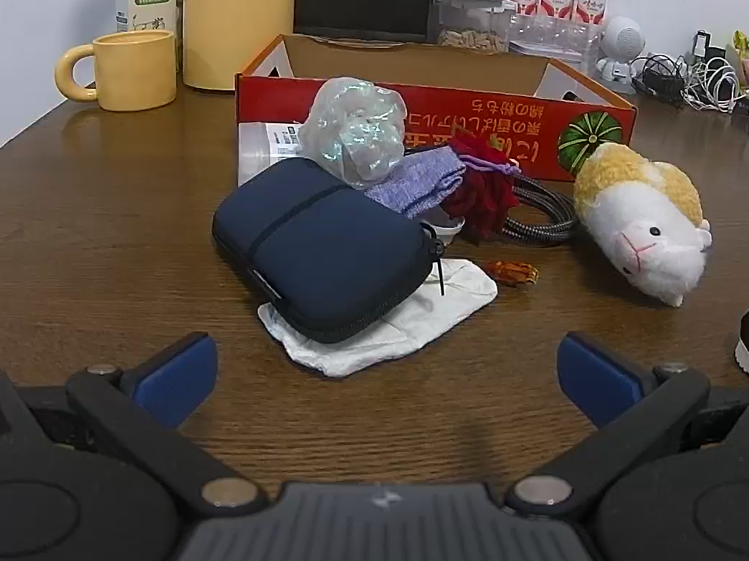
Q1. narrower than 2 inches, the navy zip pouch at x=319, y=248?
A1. No

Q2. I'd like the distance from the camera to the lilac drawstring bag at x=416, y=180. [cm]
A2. 27.3 centimetres

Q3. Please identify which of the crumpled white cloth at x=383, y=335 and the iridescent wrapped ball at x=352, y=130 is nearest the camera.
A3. The crumpled white cloth

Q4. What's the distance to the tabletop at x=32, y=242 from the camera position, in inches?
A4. 11.2 inches

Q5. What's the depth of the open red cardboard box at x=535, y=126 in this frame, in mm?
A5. 390 millimetres

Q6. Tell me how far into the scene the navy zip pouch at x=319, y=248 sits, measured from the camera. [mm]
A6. 219 millimetres

